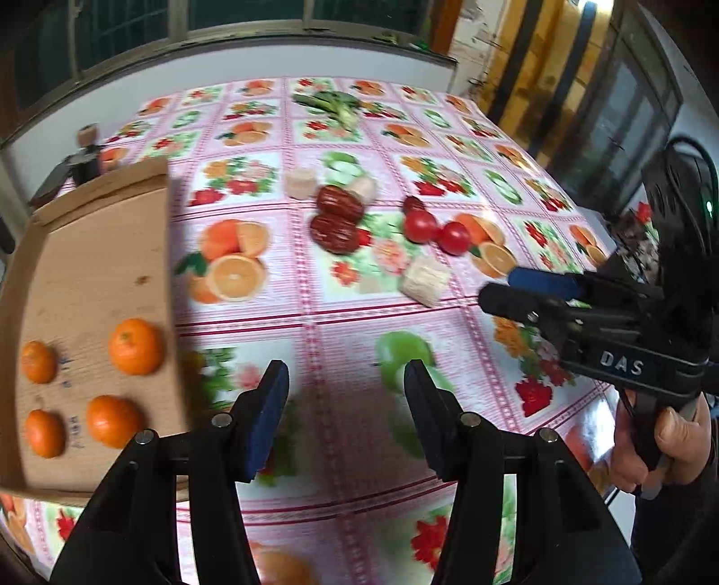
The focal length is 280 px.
The breadth of the pale whitish chunk seen at (425, 279) is about three centimetres.
The pale whitish chunk seen at (425, 279) has a depth from the camera of eighteen centimetres.
